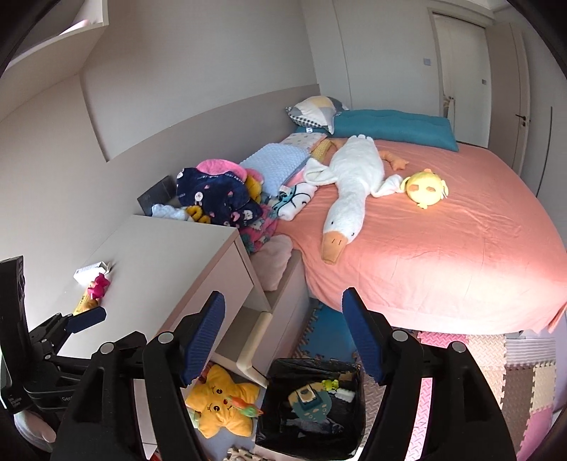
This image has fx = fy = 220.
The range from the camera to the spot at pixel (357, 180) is 85 cm.
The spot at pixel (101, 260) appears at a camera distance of 47 cm.
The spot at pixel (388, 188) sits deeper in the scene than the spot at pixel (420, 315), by 15 cm.
